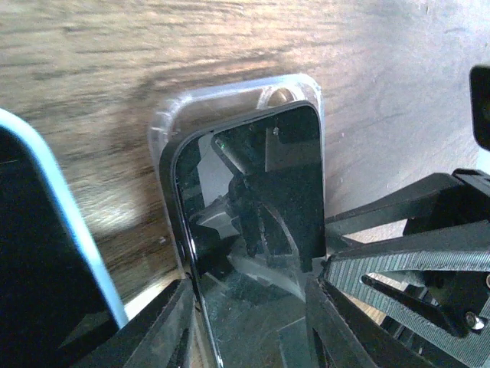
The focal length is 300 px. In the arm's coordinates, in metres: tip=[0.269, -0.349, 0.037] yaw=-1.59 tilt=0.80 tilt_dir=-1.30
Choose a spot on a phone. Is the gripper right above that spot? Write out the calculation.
Phone: at (243, 178)
Where the gripper would land: (221, 279)
Error right in the picture ≈ 0.011 m
Error up in the picture ≈ 0.034 m
Picture right, in the arm's axes = (cos(yaw), sin(yaw)) = (cos(-1.59), sin(-1.59)) = (-0.019, -1.000)
Picture up, in the arm's axes = (-sin(yaw), cos(yaw)) = (1.000, -0.019)
Move = error right · picture right + error up · picture up = 0.011 · (-0.019, -1.000) + 0.034 · (1.000, -0.019) = (0.034, -0.012) m
Target = tip + move = (0.269, -0.349) + (0.034, -0.012) = (0.303, -0.361) m
Length of the move = √(0.034² + (-0.012)²) = 0.036 m
Lined up (within 0.02 m)? 0.036 ≥ 0.02, so no
